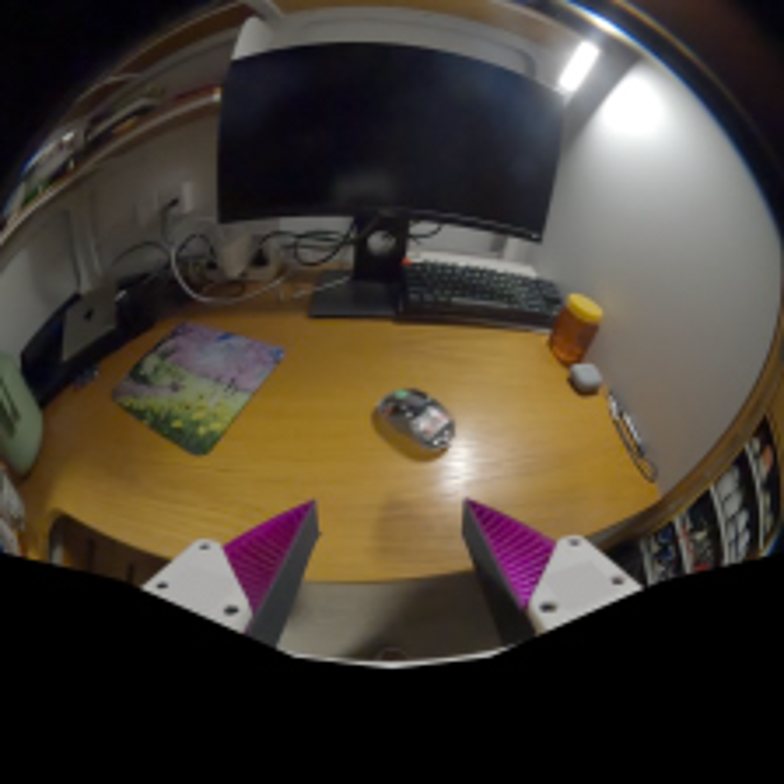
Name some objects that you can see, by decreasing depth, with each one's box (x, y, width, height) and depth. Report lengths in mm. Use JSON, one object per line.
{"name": "black keyboard", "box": [399, 262, 165, 67], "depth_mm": 515}
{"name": "orange pill bottle", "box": [550, 294, 52, 70], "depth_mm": 458}
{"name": "floral mouse pad", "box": [112, 322, 172, 133], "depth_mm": 374}
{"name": "computer mouse", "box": [374, 388, 81, 64], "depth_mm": 352}

